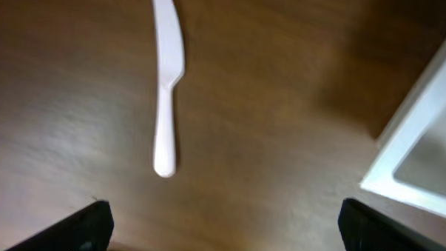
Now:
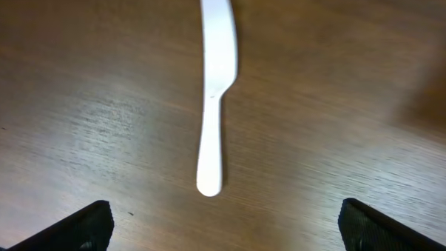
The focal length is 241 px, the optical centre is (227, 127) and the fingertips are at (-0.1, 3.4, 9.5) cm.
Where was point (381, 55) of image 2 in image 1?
[294, 56]
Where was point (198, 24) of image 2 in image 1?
[152, 25]
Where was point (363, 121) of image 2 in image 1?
[287, 107]
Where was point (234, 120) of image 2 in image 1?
[184, 108]
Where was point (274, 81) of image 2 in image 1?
[215, 75]
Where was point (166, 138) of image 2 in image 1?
[127, 124]
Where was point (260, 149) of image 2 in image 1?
[207, 134]
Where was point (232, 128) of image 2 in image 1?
[183, 115]
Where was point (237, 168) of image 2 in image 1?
[189, 151]
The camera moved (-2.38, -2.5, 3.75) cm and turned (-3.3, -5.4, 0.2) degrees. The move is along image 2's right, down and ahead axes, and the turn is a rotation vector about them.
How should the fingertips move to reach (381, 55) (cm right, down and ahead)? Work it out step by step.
Match in image 1: (294, 56)
Lens distortion: small
With the camera's turn undone = (294, 56) rotated by (3.3, 5.4, -0.2) degrees = (321, 38)
Disparity in x = 321 − 381 = -60 px
Pixels from centre = 321 − 227 = 94 px
Depth = (focal length × move right − pixels from centre × move ahead) ÷ disparity = (241 × (-2.38) − 94 × 3.75) ÷ (-60) = (-573.58 − 352.5) ÷ (-60) = -926.08 ÷ (-60) = 15.4 cm
Right of the camera = (x − centre x) × depth ÷ focal length = (381 − 227) × 15.4 ÷ 241 = 9.8 cm
Down from the camera = (y − centre y) × depth ÷ focal length = (55 − 127) × 15.4 ÷ 241 = -4.6 cm
From the fingertips = (right, down, depth) − fingertips = (9.8, -4.6, 15.4) − (-0.1, 3.4, 9.5) = (9.9, -8.0, 5.9) cm
Between the fingers? no
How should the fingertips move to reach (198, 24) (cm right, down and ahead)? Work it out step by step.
Match in image 1: (152, 25)
Lens distortion: small
With the camera's turn undone = (152, 25) rotated by (3.3, 5.4, -0.2) degrees = (174, 11)
Disparity in x = 174 − 198 = -24 px
Pixels from centre = 174 − 227 = -53 px
Depth = (focal length × move right − pixels from centre × move ahead) ÷ disparity = (241 × (-2.38) − (-53) × 3.75) ÷ (-24) = (-573.58 − (-198.75)) ÷ (-24) = -374.83 ÷ (-24) = 15.6 cm
Right of the camera = (x − centre x) × depth ÷ focal length = (198 − 227) × 15.6 ÷ 241 = -1.9 cm
Down from the camera = (y − centre y) × depth ÷ focal length = (24 − 127) × 15.6 ÷ 241 = -6.7 cm
From the fingertips = (right, down, depth) − fingertips = (-1.9, -6.7, 15.6) − (-0.1, 3.4, 9.5) = (-1.8, -10.1, 6.1) cm
Between the fingers? no
